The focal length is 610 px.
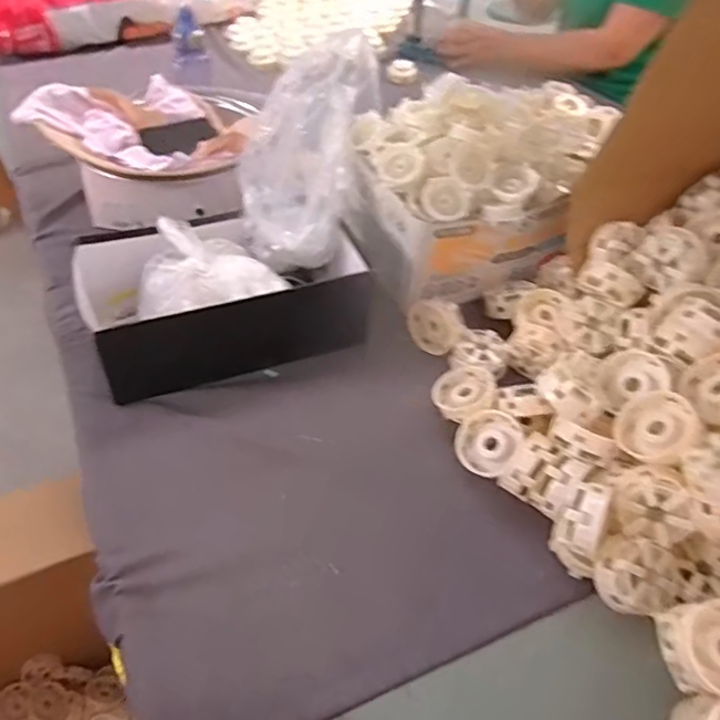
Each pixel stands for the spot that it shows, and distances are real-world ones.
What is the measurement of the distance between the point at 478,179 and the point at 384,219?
4.71 inches

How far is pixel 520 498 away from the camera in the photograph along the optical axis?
64.3cm

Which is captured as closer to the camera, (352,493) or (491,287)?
(352,493)

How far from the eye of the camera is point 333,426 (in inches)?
27.12

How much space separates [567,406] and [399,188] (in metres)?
0.313

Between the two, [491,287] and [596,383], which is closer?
[596,383]

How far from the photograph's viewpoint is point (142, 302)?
0.705 metres

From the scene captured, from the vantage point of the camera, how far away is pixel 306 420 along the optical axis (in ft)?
2.262

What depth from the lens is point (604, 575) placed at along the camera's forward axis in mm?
567

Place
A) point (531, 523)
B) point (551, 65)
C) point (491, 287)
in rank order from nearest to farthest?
1. point (531, 523)
2. point (491, 287)
3. point (551, 65)

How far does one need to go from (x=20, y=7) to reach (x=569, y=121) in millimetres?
1142

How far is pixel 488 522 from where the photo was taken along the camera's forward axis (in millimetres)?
632

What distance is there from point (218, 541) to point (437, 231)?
0.432 meters

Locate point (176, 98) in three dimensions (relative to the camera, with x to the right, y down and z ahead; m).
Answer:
(-0.301, -0.421, 0.973)

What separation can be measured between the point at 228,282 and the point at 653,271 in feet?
1.541

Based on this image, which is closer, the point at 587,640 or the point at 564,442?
the point at 587,640

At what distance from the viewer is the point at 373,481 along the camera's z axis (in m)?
0.650

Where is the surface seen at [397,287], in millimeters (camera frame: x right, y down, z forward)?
(43, -91, 784)

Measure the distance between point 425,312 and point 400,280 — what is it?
0.165 feet

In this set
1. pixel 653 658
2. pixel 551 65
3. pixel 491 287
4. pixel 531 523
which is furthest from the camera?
pixel 551 65

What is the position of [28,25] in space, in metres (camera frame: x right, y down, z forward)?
(-0.722, -0.722, 1.272)

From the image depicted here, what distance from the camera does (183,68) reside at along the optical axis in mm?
1063

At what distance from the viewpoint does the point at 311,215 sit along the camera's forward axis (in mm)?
762
